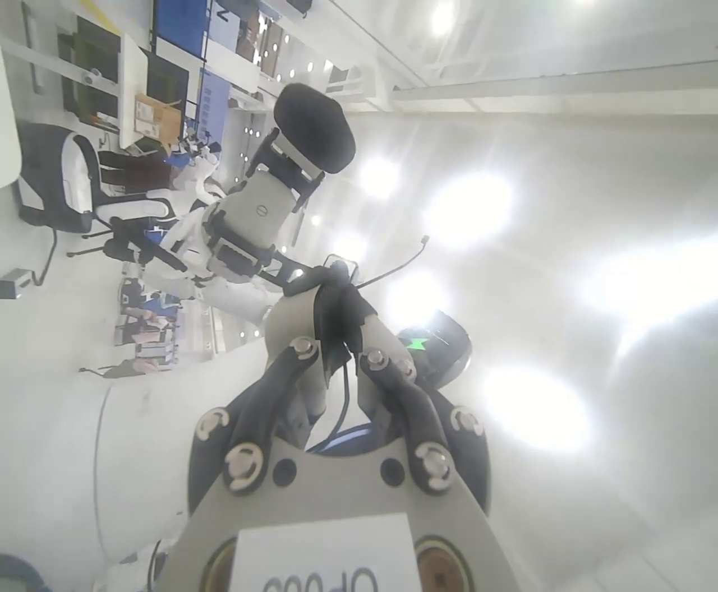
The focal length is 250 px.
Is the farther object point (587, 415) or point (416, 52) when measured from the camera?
point (416, 52)

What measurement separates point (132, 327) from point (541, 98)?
659.7cm

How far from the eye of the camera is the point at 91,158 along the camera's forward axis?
1923mm

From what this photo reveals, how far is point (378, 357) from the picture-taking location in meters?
0.088

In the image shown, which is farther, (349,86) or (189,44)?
(349,86)

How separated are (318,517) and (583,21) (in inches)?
190.29

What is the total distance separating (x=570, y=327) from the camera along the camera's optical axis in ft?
10.192

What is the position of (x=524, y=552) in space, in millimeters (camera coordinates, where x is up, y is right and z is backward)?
(-3689, 2562, -3566)

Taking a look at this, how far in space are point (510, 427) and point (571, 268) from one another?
2.350 meters

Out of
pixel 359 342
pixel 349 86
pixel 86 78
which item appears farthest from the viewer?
pixel 349 86

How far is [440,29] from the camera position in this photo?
13.515ft

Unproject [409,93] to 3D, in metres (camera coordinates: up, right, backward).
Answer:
(3.572, 1.137, -4.448)

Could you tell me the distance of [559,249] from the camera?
10.283 feet

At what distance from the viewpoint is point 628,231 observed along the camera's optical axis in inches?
106.49

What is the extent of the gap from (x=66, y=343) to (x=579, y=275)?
18.662ft

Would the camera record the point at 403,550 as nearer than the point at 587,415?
Yes

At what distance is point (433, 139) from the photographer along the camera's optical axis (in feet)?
14.115

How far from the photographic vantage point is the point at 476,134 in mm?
3831

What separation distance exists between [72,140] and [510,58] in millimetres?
4935

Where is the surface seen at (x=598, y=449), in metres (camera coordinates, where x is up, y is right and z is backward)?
(-1.879, 3.061, -3.024)

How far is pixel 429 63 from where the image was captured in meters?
4.419

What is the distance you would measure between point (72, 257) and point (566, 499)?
641.2 centimetres

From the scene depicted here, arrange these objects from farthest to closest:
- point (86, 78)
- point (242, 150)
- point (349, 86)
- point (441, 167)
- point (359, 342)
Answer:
point (242, 150)
point (349, 86)
point (441, 167)
point (86, 78)
point (359, 342)
